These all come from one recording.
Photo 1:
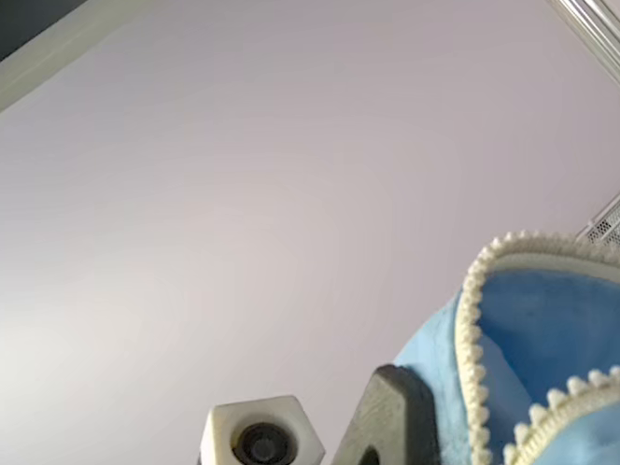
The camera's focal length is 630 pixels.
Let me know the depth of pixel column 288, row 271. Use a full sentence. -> The distance from the camera to pixel column 288, row 271 comes out to 74.8 cm.
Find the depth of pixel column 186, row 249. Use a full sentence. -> The camera sees pixel column 186, row 249 at a depth of 76.7 cm.
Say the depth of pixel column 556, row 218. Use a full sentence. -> The photo places pixel column 556, row 218 at a depth of 72.6 cm.
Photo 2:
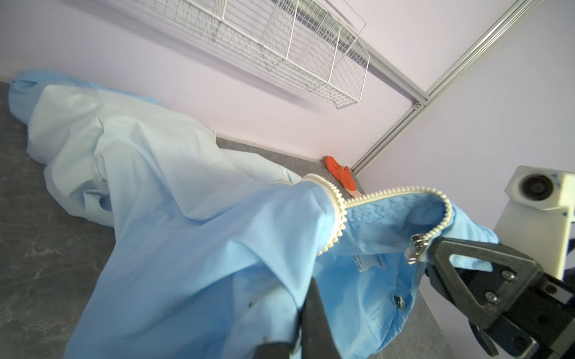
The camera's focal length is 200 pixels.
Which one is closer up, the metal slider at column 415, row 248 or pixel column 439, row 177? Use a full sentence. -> Weighing the metal slider at column 415, row 248 against pixel column 439, row 177 for camera distance, the nearer is the metal slider at column 415, row 248.
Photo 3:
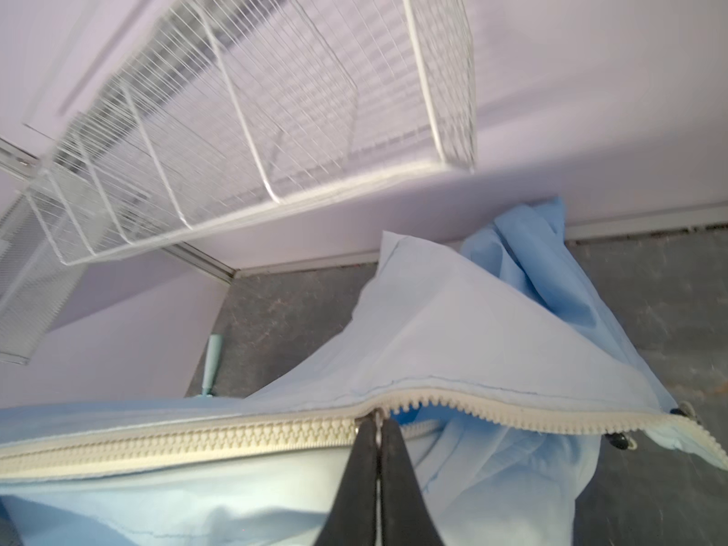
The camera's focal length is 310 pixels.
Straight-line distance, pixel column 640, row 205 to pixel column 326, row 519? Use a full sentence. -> Measured in 3D, the distance from pixel column 640, row 205 to pixel column 326, row 519 is 44.7 cm.
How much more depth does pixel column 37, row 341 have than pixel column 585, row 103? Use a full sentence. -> The depth gap between pixel column 585, row 103 and the farther pixel column 37, row 341 is 20.1 cm.
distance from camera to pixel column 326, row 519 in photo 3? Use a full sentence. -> The distance from the camera to pixel column 326, row 519 in photo 3 comes out to 6.4 cm.
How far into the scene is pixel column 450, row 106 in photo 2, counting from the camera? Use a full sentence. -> Pixel column 450, row 106 in photo 2 sits 72.3 cm from the camera.
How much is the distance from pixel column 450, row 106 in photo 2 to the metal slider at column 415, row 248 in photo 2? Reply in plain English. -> Straight-line distance, pixel column 450, row 106 in photo 2 to the metal slider at column 415, row 248 in photo 2: 78.8 cm.
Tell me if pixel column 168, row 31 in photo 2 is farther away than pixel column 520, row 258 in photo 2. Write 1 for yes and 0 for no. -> 1
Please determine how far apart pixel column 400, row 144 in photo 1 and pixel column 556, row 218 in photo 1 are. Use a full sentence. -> Pixel column 400, row 144 in photo 1 and pixel column 556, row 218 in photo 1 are 20.7 cm apart.
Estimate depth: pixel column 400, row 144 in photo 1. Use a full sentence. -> Relative to the camera, pixel column 400, row 144 in photo 1 sits at a depth of 77.0 cm.
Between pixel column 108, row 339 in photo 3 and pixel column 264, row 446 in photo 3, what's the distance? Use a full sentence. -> The vector from pixel column 108, row 339 in photo 3 to pixel column 264, row 446 in photo 3 has a length of 74.9 cm.
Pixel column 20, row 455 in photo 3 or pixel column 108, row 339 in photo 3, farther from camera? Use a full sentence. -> Between pixel column 20, row 455 in photo 3 and pixel column 108, row 339 in photo 3, the greater distance from the camera belongs to pixel column 108, row 339 in photo 3.
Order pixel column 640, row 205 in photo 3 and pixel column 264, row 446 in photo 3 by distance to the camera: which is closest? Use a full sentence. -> Looking at pixel column 640, row 205 in photo 3 and pixel column 264, row 446 in photo 3, what sits nearer the lens is pixel column 264, row 446 in photo 3.
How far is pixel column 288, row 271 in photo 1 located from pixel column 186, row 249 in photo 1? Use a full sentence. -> The 3D distance between pixel column 288, row 271 in photo 1 and pixel column 186, row 249 in photo 1 comes to 11.2 cm.
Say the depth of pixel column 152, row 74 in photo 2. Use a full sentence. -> The range from the camera to pixel column 152, row 74 in photo 2 is 47.4 cm.
